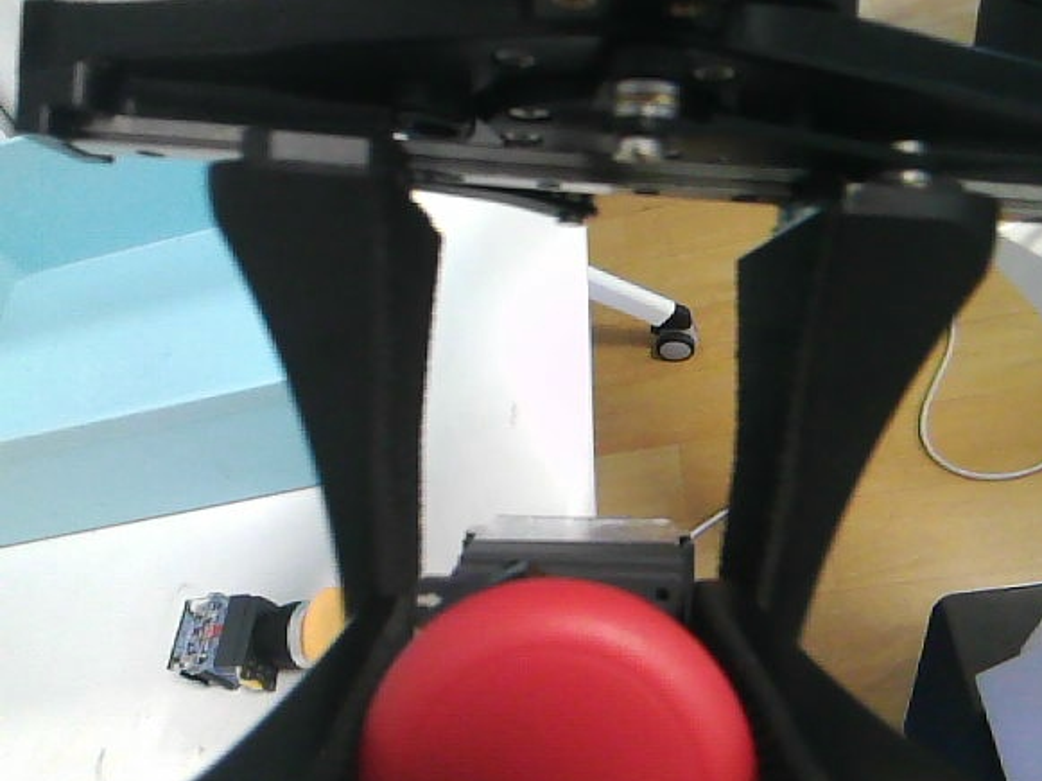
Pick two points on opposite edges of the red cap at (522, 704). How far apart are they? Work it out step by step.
Real span ≈ 3.4 cm
Edges: (372, 704), (739, 704)
Apparent span = 739 − 372 = 367 px
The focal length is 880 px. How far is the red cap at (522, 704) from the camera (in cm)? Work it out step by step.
Distance = focal length × real span / apparent span = 880 × 3.4 / 367 = 8.2 cm
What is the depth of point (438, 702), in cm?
7.8
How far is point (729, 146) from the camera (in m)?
0.111
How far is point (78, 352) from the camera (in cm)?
56.8
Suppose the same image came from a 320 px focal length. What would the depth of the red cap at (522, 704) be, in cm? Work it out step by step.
Distance = focal length × real span / apparent span = 320 × 3.4 / 367 = 3.0 cm
